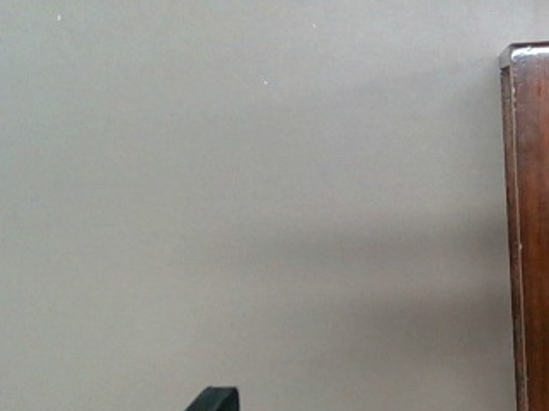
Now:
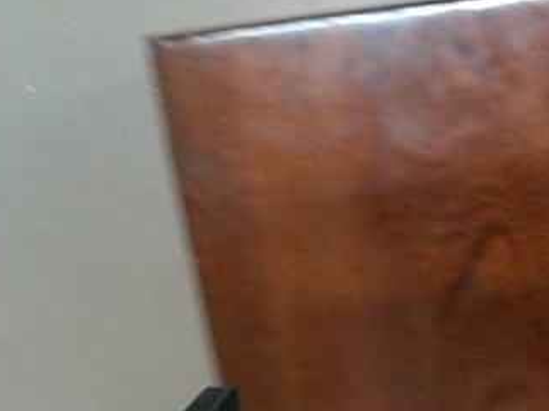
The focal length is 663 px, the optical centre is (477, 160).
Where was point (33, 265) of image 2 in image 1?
[243, 249]
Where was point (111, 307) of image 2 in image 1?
[311, 295]
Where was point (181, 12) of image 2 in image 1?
[416, 24]
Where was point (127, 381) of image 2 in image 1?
[316, 367]
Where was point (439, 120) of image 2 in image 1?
out of view
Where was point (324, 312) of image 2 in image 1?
out of view
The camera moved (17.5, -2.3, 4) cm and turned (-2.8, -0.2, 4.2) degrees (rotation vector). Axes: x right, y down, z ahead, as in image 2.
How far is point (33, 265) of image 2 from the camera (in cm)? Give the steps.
Same point in image 1: (243, 249)
Lens distortion: too large to triangulate
Depth by eye ≈ 55.6 cm
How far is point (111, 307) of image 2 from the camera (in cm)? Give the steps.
Same point in image 1: (311, 295)
Lens distortion: small
Without the rotation = (311, 295) rotated by (2.8, 0.2, -4.2) degrees = (324, 273)
Disparity in x = 324 - 111 = 213 px
Pixels from centre = 324 - 477 = -153 px
Depth = (focal length · move right - pixels from centre · move ahead) / disparity = (663 · 17.5 - (-153) · 4) / 213 = (11602.5 - (-612)) / 213 = 12214.5 / 213 = 57.3 cm
